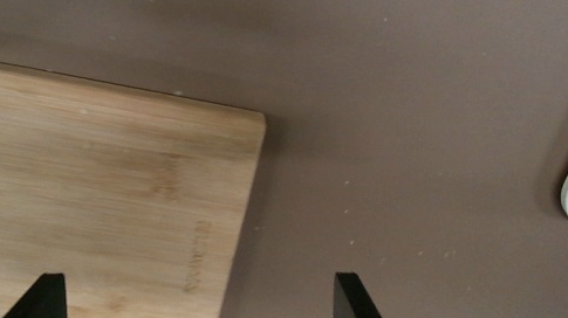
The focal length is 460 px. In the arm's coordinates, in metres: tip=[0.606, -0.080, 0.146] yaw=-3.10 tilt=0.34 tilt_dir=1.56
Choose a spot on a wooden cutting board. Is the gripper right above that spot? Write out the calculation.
Wooden cutting board: at (113, 187)
Spot straight below the gripper: (216, 119)
Gap right in the picture ≈ -0.071 m
Gap up in the picture ≈ -0.049 m
Picture right, in the arm's axes = (cos(yaw), sin(yaw)) = (cos(-3.10), sin(-3.10)) = (-0.999, -0.042)
Picture up, in the arm's axes = (-sin(yaw), cos(yaw)) = (0.042, -0.999)
Move = gap right × picture right + gap up × picture up = -0.071 × (-0.999, -0.042) + (-0.049) × (0.042, -0.999) = (0.069, 0.052) m
Goal = tip + move = (0.606, -0.080) + (0.069, 0.052) = (0.675, -0.028) m
Distance to move = √(0.069² + 0.052²) = 0.086 m
Lined up (within 0.02 m)? 0.086 ≥ 0.02, so no
